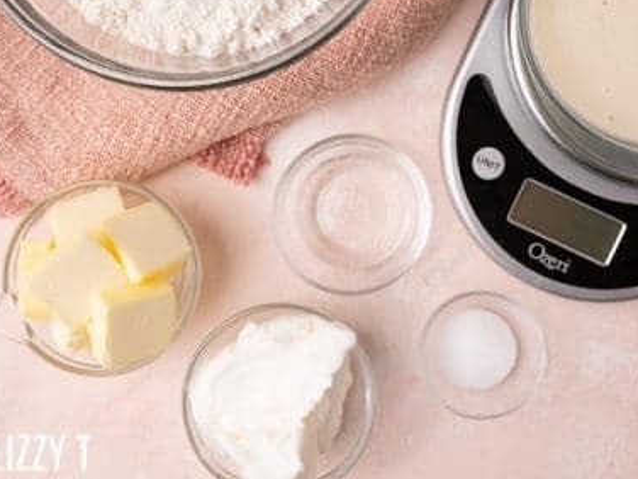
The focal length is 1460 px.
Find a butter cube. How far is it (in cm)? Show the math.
Location: (75, 281)
Edge pixels: (48, 304), (111, 253)
Apparent span = sqrt((111 - 48)^2 + (304 - 253)^2) = 81 px
Real span: about 4.0 cm
Depth = focal length * real span / apparent span = 1460 * 4.0 / 81 = 72.1 cm
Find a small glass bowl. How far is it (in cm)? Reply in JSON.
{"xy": [43, 231], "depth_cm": 77.4}
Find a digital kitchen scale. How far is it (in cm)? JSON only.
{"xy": [594, 182], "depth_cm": 76.2}
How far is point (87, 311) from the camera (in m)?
0.730
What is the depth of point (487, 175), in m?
0.769
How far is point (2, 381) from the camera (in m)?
0.788
